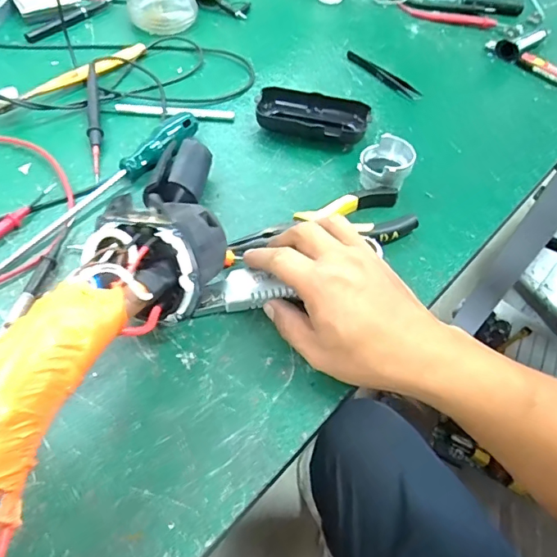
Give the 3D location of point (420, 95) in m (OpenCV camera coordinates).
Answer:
(0.157, -0.202, 0.529)

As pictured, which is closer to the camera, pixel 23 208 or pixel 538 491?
pixel 538 491

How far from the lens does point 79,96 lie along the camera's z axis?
0.486 meters

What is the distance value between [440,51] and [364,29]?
0.344 ft

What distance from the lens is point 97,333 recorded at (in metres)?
0.234

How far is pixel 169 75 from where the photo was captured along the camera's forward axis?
1.714ft

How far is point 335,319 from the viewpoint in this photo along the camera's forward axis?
0.931 ft

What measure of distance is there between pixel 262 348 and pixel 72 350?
0.446ft

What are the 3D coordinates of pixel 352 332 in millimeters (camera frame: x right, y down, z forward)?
(43, 32, 280)

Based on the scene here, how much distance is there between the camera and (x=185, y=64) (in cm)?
54.3

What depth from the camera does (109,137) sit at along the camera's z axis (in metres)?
0.462

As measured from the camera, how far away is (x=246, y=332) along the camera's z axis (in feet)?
1.104

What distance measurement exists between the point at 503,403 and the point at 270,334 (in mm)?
151

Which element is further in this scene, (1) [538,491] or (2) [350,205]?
(2) [350,205]

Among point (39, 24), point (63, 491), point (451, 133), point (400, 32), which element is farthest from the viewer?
point (400, 32)

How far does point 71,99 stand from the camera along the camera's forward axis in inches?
18.94

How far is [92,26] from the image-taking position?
0.581 meters

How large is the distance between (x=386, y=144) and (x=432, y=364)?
9.19 inches

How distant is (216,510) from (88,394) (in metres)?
0.109

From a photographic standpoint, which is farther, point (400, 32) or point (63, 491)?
point (400, 32)

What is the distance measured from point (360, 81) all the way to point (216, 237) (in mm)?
327

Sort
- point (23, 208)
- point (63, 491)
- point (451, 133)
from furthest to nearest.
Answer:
point (451, 133) → point (23, 208) → point (63, 491)

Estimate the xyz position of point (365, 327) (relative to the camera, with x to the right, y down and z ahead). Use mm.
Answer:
(50, 28, 277)
